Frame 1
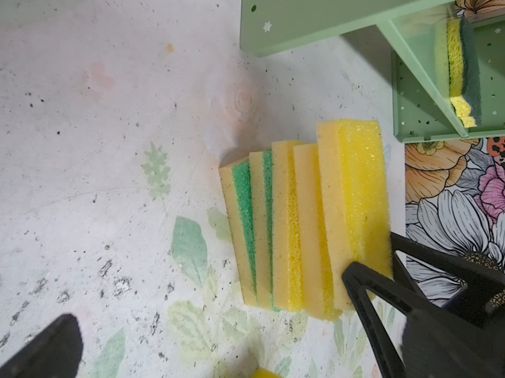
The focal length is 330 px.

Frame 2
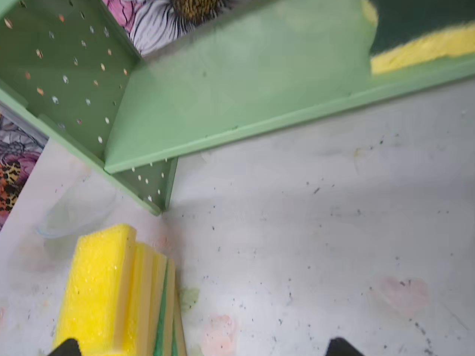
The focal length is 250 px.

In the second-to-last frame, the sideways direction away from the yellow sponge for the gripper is left.
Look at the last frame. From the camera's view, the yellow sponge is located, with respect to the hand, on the left.
